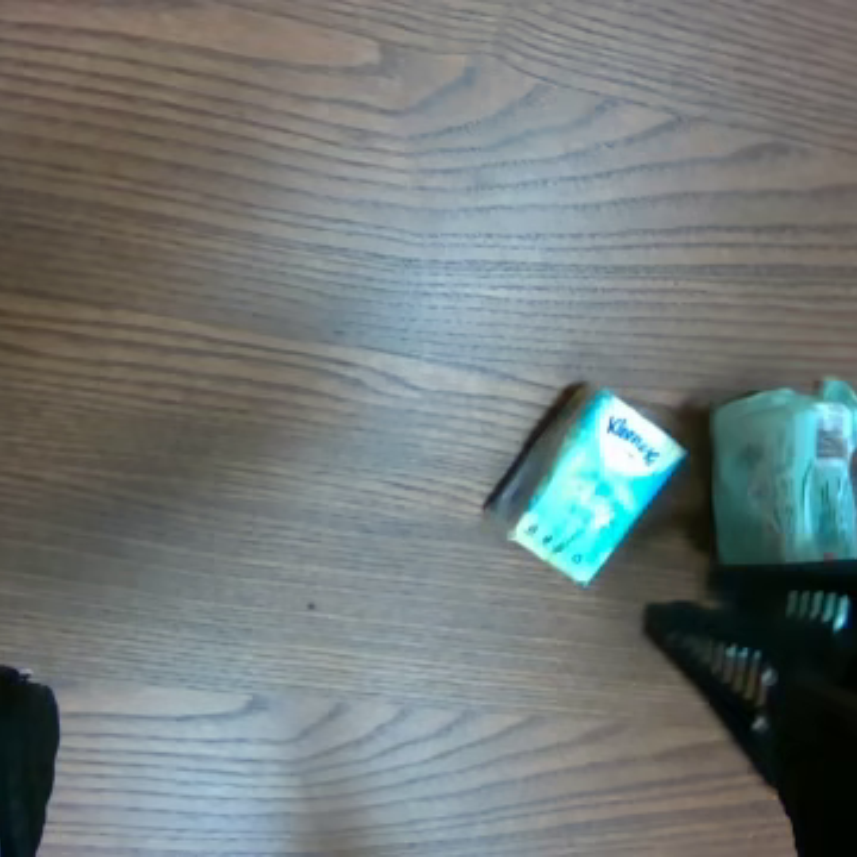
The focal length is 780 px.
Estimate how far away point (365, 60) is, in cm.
30.8
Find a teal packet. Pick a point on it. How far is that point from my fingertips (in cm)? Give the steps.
Where the fingertips would meet: pixel (400, 703), depth ≈ 9.5 cm
Teal packet: pixel (598, 463), depth ≈ 32.4 cm
Ahead = object depth − fingertip depth = 32.4 − 9.5 = 22.9 cm
Right of the fingertips ≈ 8.1 cm
Down from the fingertips ≈ -2.0 cm
Straight-line distance = √(ahead² + right² + down²) = √(22.9² + 8.1² + (-2.0)²) = 24.4 cm
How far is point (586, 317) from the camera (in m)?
0.342
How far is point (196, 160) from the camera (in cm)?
30.4
